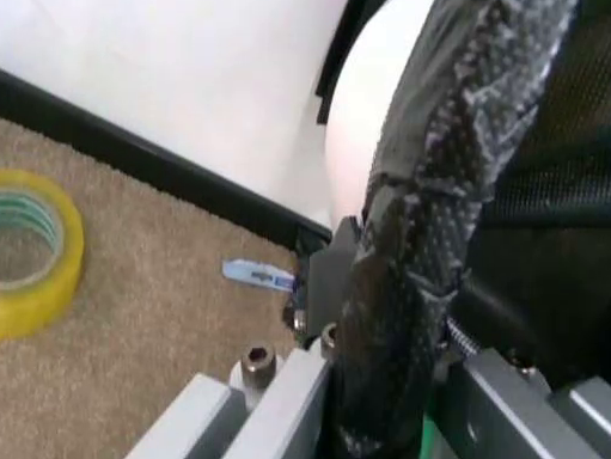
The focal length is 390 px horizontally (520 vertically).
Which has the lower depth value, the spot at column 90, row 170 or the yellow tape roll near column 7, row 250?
yellow tape roll near column 7, row 250

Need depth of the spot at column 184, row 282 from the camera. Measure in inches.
19.0

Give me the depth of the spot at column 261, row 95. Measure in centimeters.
44.2

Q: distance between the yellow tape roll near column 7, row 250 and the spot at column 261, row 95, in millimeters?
282

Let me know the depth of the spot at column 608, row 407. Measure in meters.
0.072

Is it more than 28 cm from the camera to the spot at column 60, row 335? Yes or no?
Yes

